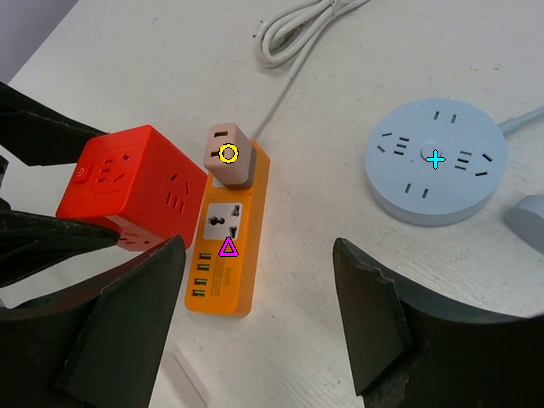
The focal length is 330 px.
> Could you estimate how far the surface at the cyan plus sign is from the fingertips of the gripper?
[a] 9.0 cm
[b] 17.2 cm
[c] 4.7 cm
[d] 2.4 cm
[b]
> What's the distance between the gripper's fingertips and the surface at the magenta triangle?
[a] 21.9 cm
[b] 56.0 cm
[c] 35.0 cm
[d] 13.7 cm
[d]
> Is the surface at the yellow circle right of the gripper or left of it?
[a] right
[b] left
[b]
